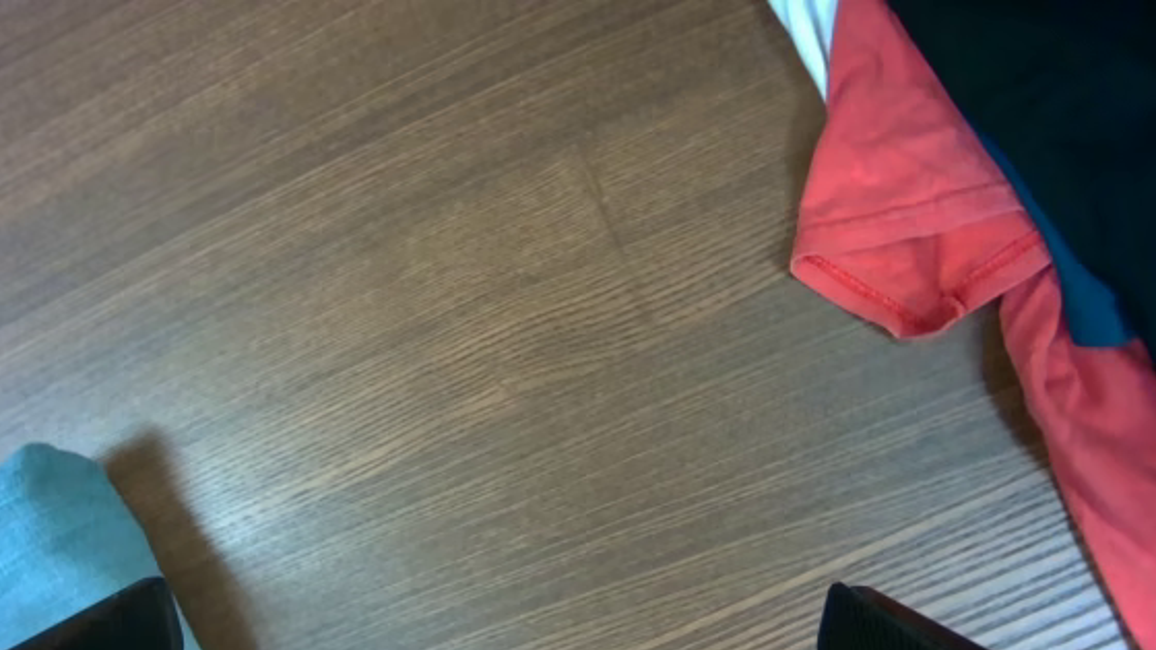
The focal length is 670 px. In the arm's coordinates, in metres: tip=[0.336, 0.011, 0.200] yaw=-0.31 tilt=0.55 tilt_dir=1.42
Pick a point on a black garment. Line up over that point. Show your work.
Black garment: pixel (1060, 69)
Spot straight below the gripper: (561, 496)
Offset right in the image ≈ 0.209 m
Offset up in the image ≈ 0.179 m
Image right, in the arm's axes = (cos(yaw), sin(yaw)) = (cos(-0.31), sin(-0.31)) = (0.952, -0.305)
Image up, in the arm's axes = (-sin(yaw), cos(yaw)) = (0.305, 0.952)
Move = offset right · image right + offset up · image up = 0.209 · (0.952, -0.305) + 0.179 · (0.305, 0.952) = (0.254, 0.107) m
Goal = tip + move = (0.336, 0.011) + (0.254, 0.107) = (0.590, 0.118) m
Distance to move = √(0.254² + 0.107²) = 0.276 m
Lined up before moving (within 0.02 m)? 0.276 ≥ 0.02, so no
